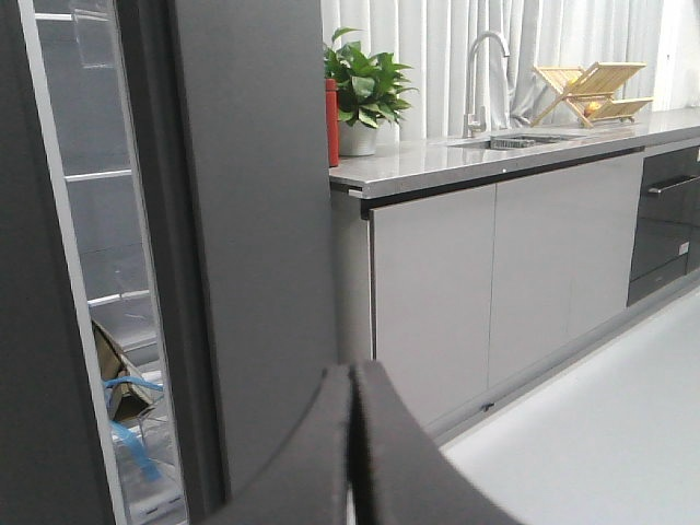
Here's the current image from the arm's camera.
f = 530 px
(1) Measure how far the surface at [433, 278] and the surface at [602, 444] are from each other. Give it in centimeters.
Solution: Just about 82.6 cm.
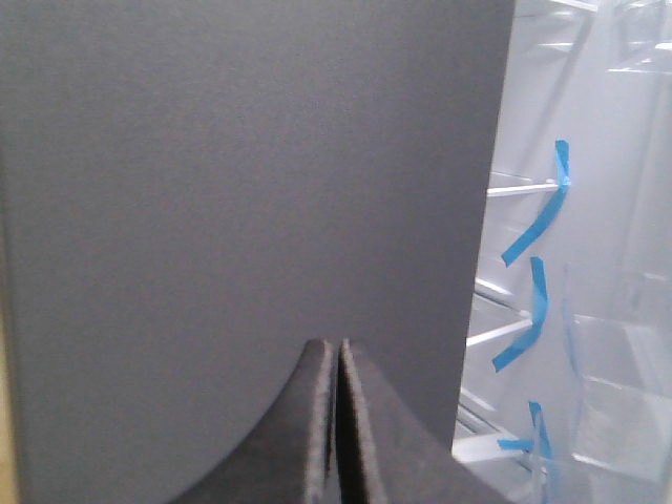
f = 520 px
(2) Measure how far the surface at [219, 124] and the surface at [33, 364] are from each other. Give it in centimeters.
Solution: Just about 20.4 cm.
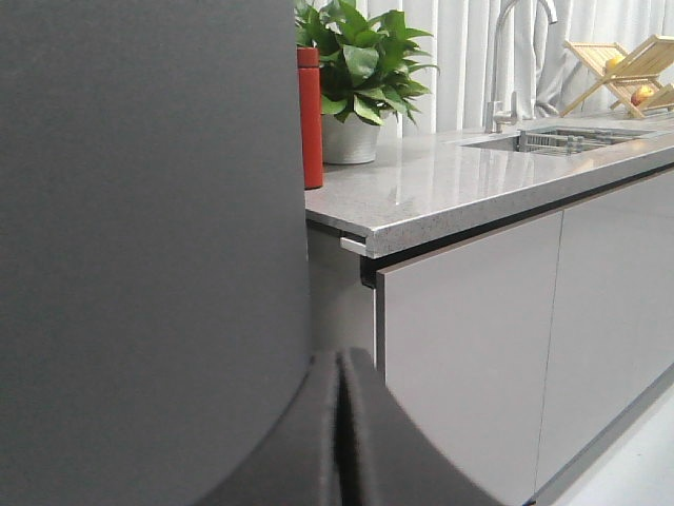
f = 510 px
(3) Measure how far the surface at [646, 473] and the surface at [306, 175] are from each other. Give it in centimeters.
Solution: Just about 120.8 cm.
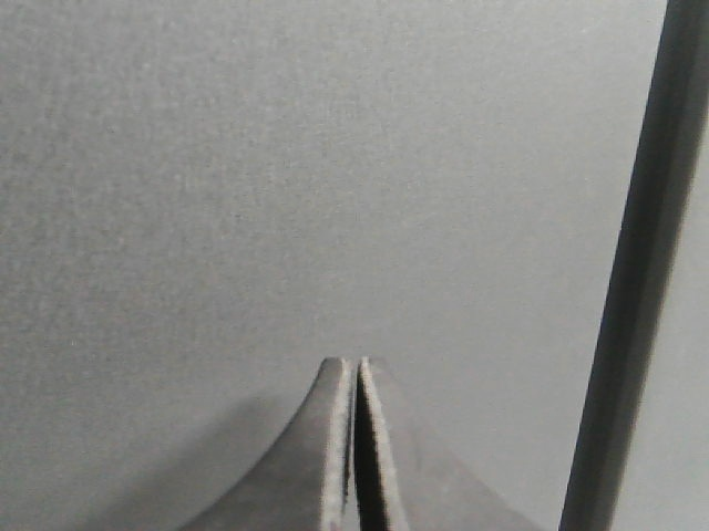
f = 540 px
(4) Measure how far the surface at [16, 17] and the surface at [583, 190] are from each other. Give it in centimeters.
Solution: Just about 17.5 cm.
